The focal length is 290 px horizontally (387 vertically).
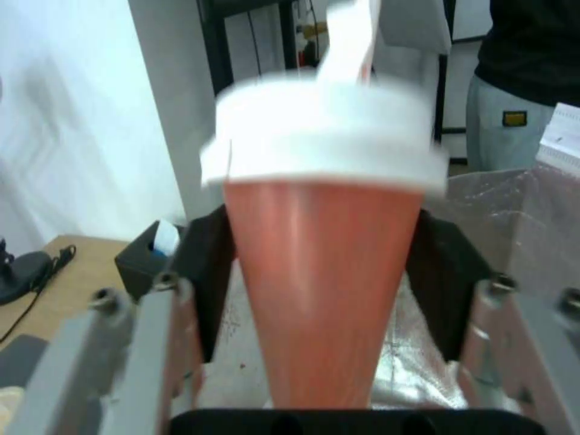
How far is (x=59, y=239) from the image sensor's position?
3.095ft

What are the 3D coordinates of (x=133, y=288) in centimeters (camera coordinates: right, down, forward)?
(-32.2, 11.6, 60.9)

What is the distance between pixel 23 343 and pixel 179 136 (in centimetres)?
46.8

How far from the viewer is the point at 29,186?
3.064ft

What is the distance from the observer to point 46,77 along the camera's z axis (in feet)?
2.374

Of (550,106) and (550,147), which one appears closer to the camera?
(550,147)

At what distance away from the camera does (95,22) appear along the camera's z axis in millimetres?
611

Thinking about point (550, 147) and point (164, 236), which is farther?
point (164, 236)

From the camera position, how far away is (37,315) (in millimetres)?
689

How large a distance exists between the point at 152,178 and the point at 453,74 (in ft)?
7.600

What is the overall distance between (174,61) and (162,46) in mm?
36

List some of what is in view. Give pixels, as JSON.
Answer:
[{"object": "cup", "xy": [324, 272]}]

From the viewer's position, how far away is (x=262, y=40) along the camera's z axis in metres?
0.988

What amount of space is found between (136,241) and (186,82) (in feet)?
0.992

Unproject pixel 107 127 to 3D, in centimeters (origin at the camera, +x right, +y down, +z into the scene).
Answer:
(-43.9, -15.6, 71.5)

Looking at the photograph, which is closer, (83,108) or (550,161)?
(550,161)

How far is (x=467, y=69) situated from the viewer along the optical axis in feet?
7.210

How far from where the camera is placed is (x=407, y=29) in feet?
4.824
